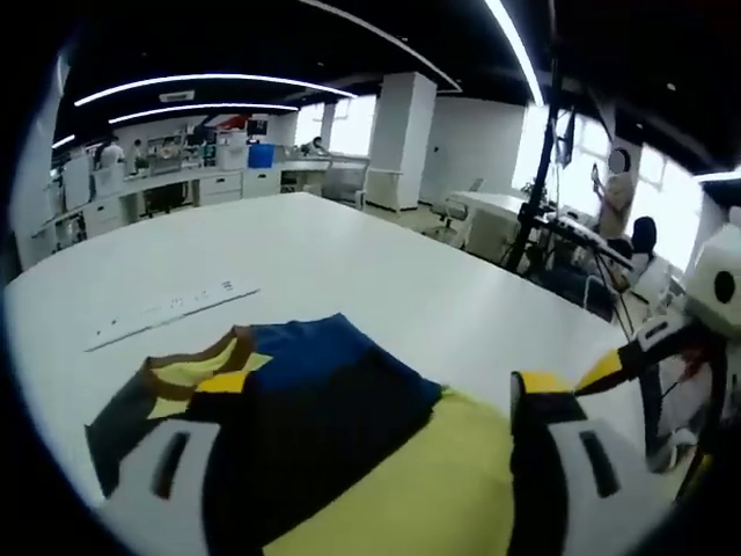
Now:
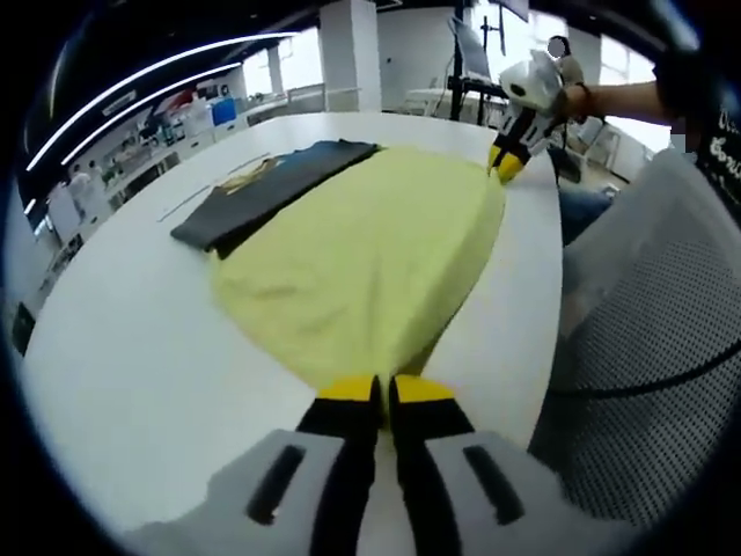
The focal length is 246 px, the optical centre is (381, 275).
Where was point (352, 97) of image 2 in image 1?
[392, 180]
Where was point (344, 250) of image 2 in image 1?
out of view
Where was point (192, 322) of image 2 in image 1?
out of view
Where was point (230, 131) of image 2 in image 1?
[259, 183]
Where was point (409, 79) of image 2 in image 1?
[452, 175]
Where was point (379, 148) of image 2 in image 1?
[441, 394]
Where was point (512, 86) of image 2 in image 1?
moved
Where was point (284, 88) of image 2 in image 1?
[329, 150]
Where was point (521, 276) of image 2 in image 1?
out of view
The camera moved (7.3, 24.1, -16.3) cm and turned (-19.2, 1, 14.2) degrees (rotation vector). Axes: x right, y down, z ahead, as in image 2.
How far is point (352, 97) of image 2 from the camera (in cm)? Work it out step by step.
Match in image 1: (392, 180)
Lens distortion: too large to triangulate
Estimated depth ≈ 307.0 cm
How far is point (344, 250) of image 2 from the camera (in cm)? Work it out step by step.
Match in image 1: out of view, so can't triangulate
Estimated depth ≈ 20.3 cm
